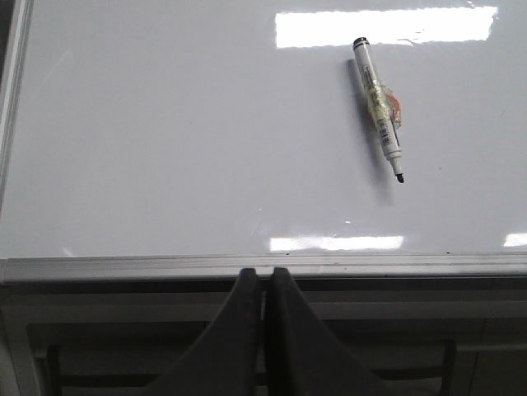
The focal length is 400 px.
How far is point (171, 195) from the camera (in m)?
0.349
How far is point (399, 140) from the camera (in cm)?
37.1
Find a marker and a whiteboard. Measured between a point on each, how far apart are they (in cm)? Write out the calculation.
Marker: at (380, 111), depth ≈ 35.0 cm
Whiteboard: at (180, 140), depth ≈ 36.2 cm
Difference in the image plane ≈ 17.5 cm
Depth difference = 36.2 - 35.0 = 1.2 cm
Straight-line distance = sqrt(difference in the image plane^2 + depth difference^2) = sqrt(17.5^2 + 1.2^2) = 17.5 cm
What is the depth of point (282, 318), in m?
0.085
